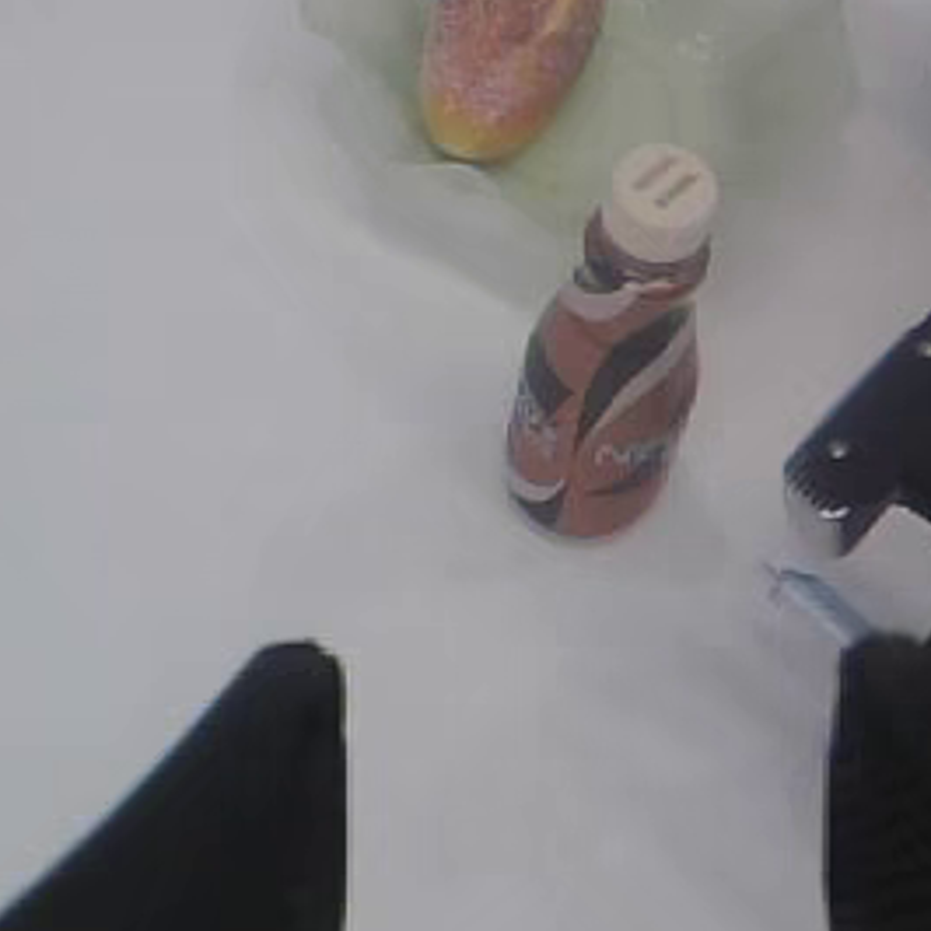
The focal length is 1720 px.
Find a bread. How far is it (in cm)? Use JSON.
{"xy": [512, 33], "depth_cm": 65.9}
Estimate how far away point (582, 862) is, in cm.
53.5
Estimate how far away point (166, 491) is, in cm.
58.9
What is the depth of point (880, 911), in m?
0.104
